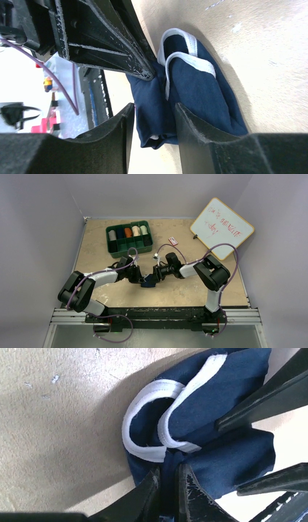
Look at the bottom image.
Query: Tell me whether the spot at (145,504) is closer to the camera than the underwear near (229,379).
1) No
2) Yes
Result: 2
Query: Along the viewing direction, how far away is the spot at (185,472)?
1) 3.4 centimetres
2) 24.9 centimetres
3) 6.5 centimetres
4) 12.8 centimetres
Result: 4
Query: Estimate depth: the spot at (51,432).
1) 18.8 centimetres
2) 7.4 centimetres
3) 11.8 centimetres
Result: 3
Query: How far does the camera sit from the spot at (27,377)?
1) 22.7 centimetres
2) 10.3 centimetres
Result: 2
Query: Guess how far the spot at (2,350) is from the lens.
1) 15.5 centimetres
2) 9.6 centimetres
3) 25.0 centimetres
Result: 2
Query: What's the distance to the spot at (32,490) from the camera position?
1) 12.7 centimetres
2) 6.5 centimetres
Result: 1
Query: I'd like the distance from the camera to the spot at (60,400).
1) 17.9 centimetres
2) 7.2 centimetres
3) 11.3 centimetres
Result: 3
